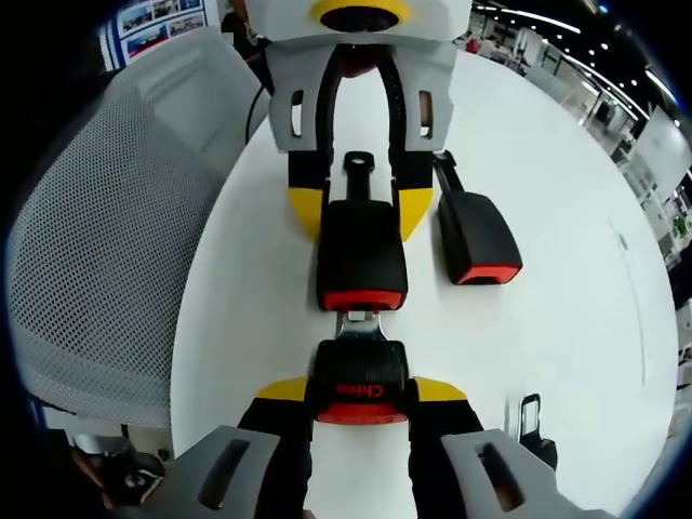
Distance (the point at 399,271, the point at 229,417) (cm)	15.2
depth to the point at 529,180 (cm)	22.6
camera depth of the point at 229,417 (cm)	11.7
depth of the point at 514,224 (cm)	19.0
